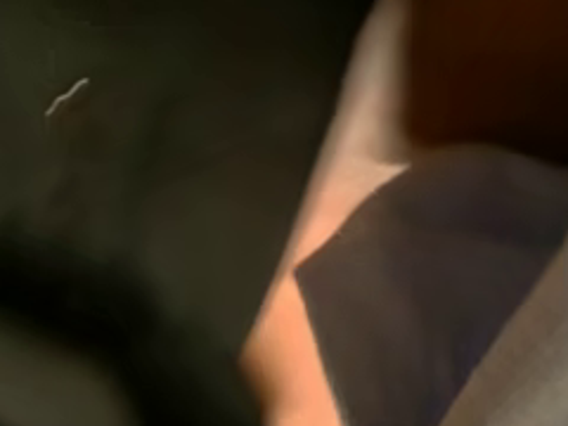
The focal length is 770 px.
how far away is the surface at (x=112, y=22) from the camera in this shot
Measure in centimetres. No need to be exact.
17
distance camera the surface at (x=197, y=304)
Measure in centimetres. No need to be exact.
23
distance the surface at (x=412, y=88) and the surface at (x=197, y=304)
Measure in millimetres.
94
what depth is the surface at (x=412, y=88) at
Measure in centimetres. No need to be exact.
18
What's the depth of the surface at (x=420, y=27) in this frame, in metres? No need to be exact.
0.17
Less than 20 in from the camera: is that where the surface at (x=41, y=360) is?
Yes
